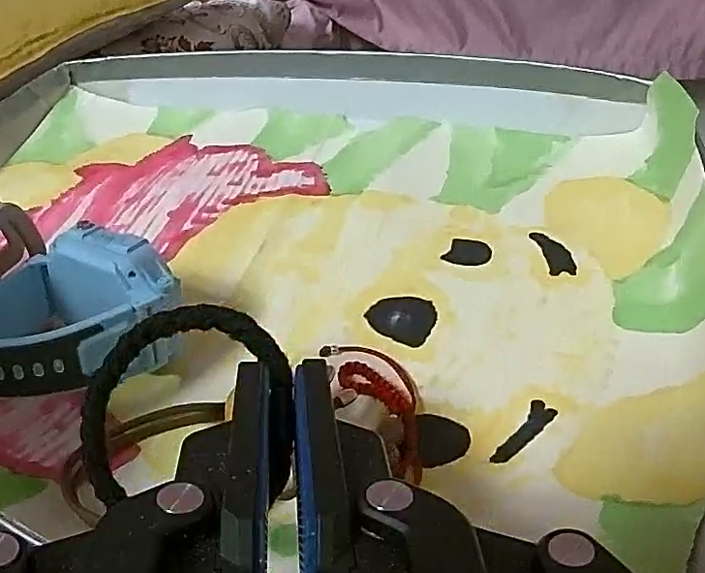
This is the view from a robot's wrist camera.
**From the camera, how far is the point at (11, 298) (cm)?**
It's about 16.3 cm away.

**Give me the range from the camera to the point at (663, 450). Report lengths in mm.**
The depth is 142 mm.

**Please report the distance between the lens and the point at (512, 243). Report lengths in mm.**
Looks like 214 mm.

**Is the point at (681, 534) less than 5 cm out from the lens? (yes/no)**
no

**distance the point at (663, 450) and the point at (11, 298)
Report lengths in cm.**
It's about 19.5 cm.

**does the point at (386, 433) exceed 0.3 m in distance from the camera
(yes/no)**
no

